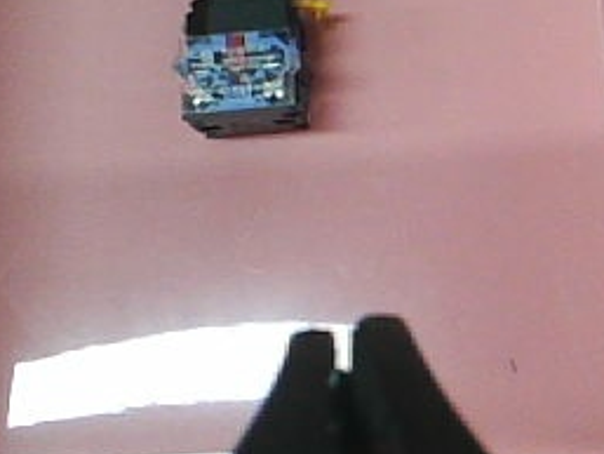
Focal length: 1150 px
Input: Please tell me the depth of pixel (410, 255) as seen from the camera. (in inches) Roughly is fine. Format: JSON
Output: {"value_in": 13}
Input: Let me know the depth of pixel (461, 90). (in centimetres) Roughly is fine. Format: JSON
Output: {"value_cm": 33}
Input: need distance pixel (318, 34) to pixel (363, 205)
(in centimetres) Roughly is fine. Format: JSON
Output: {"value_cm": 6}
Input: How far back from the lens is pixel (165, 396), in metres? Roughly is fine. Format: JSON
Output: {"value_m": 0.33}
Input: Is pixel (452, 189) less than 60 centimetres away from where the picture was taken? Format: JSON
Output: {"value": true}
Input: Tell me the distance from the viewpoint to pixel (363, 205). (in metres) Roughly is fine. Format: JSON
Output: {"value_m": 0.33}
